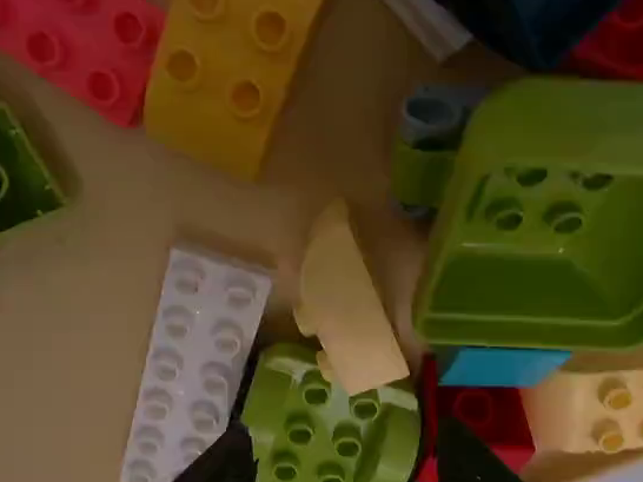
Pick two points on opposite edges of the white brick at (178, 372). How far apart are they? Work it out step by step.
Real span ≈ 3.2 cm
Endpoints: (145, 365), (238, 387)
Span in pixels = √((238 - 145)² + (387 - 365)²) = 96 px
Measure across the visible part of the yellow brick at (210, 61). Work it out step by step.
Real span ≈ 3.3 cm
Endpoints: (159, 44), (290, 88)
Span in pixels = √((290 - 159)² + (88 - 44)²) = 138 px
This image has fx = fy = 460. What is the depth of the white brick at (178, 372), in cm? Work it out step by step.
Distance from the camera = focal length × real span / span in pixels = 460 × 3.2 / 96 = 15.3 cm
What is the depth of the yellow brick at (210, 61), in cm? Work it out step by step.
Distance from the camera = focal length × real span / span in pixels = 460 × 3.3 / 138 = 11.0 cm
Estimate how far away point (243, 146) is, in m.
0.119
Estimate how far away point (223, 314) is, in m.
0.145
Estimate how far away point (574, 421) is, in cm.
15.4
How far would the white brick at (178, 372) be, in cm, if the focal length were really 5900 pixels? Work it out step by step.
Distance from the camera = focal length × real span / span in pixels = 5900 × 3.2 / 96 = 196.7 cm
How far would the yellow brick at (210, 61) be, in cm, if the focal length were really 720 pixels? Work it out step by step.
Distance from the camera = focal length × real span / span in pixels = 720 × 3.3 / 138 = 17.2 cm
